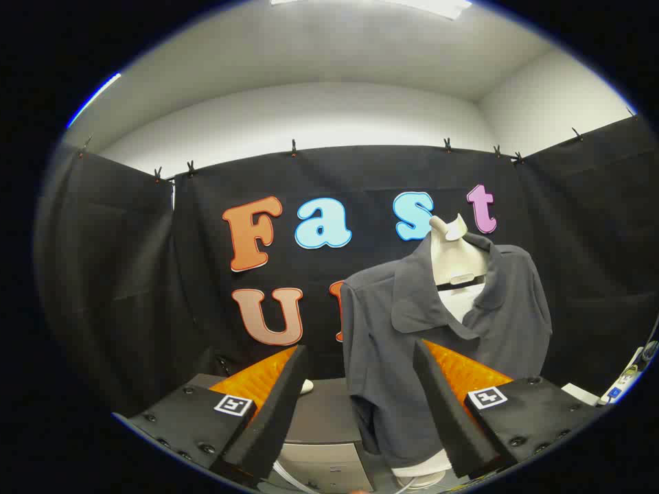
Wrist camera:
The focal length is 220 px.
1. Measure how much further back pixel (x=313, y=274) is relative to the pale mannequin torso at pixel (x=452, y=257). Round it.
58 cm
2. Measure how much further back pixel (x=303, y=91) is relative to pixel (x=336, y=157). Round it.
18 cm
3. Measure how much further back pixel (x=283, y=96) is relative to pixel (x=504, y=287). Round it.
82 cm
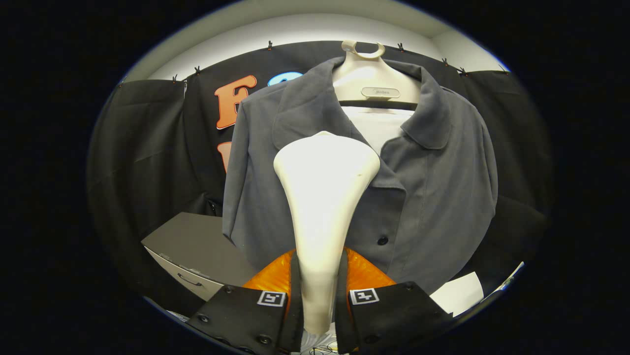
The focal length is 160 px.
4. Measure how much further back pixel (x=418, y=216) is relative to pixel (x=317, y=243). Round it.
7 cm
